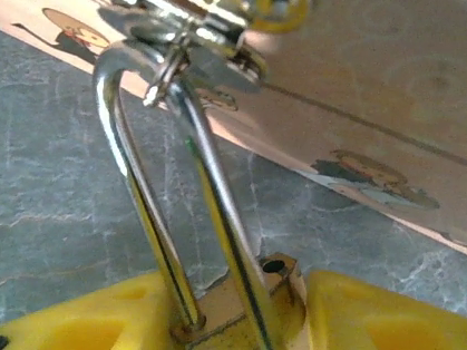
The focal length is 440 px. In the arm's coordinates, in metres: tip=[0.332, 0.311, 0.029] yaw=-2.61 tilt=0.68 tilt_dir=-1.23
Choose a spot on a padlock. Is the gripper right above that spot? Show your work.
Padlock: pixel (244, 304)
Going straight down, the gripper lands at: (244, 291)
Error right in the picture: about -0.002 m
Error up in the picture: about 0.000 m
Picture right, in the arm's axes = (cos(yaw), sin(yaw)) = (cos(-2.61), sin(-2.61)) = (-0.862, -0.507)
Picture up, in the arm's axes = (-sin(yaw), cos(yaw)) = (0.507, -0.862)
Move = error right * picture right + error up * picture up = -0.002 * (-0.862, -0.507) + 0.000 * (0.507, -0.862) = (0.002, 0.001) m
New position = tip + move = (0.332, 0.311) + (0.002, 0.001) = (0.334, 0.312) m
Length of the move = sqrt(0.002^2 + 0.001^2) = 0.002 m
Lined up (within 0.02 m)? 0.002 < 0.02, so yes
